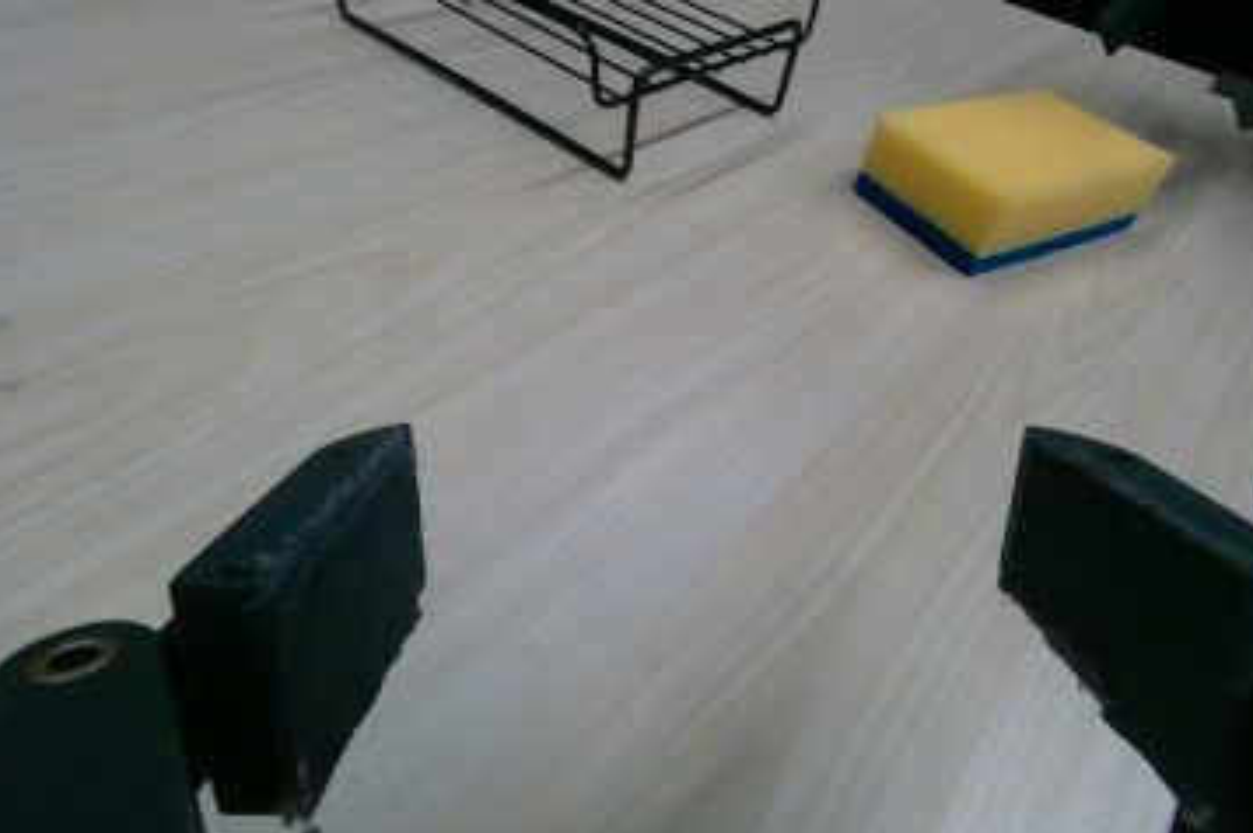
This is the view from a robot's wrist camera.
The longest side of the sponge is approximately 4.9 in.
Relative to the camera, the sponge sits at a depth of 10.9 in.
